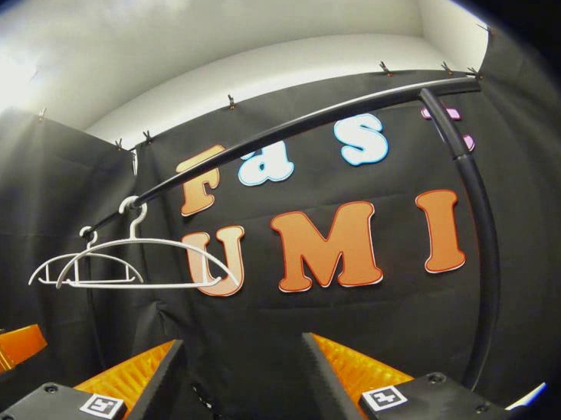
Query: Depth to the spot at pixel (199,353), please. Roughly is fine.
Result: about 40 in
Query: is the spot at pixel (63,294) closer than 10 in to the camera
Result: no
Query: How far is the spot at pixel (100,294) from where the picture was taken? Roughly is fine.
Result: about 34 in
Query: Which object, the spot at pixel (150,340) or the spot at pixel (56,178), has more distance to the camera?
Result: the spot at pixel (150,340)
